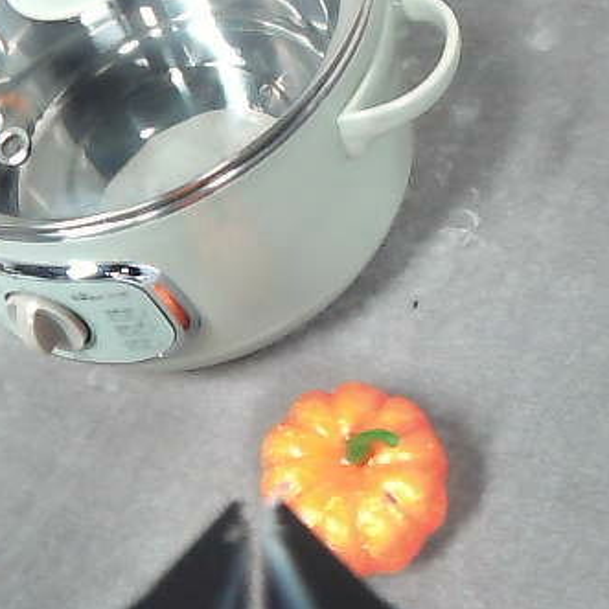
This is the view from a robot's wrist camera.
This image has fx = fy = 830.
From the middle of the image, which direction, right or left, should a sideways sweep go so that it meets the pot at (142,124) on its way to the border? Left.
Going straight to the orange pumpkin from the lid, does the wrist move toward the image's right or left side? Right.
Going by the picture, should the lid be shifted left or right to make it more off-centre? Left.
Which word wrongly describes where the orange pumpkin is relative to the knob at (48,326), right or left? Left.
